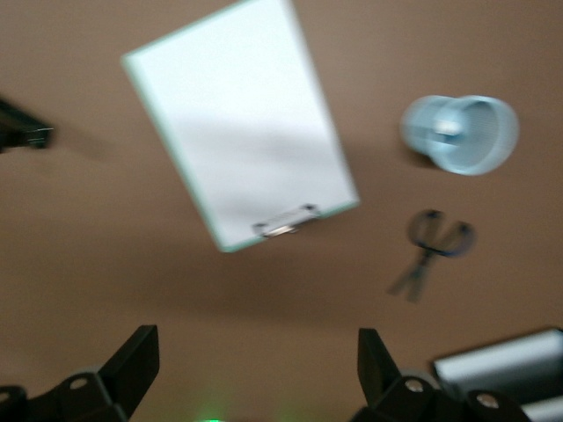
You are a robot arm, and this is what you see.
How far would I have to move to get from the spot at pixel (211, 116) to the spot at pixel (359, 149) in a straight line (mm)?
215 millimetres.

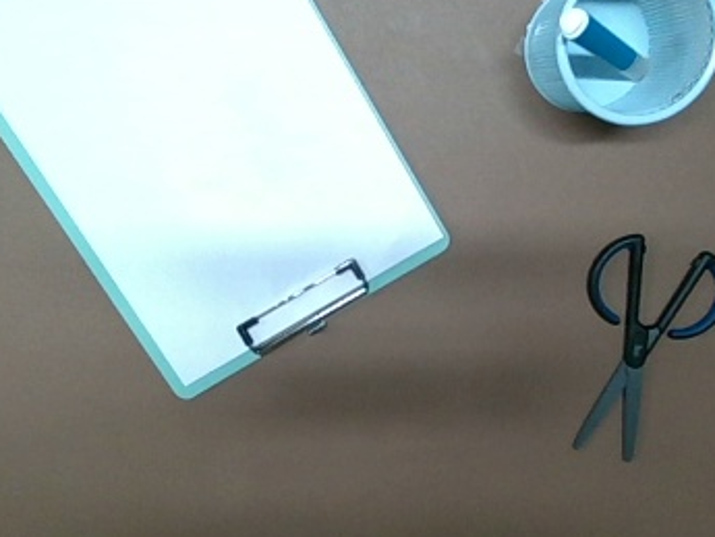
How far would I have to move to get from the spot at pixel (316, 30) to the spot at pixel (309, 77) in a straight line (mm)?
30 millimetres.

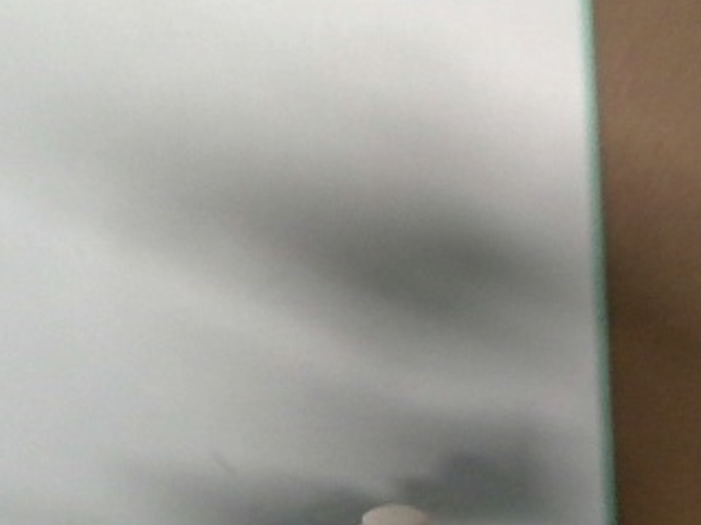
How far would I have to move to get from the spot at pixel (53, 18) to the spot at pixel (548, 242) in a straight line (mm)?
128 millimetres.

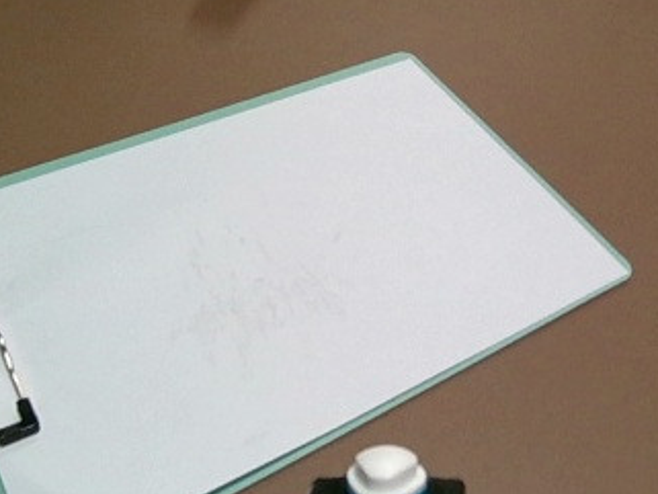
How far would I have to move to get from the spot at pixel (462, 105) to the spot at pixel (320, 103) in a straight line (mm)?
87 millimetres.

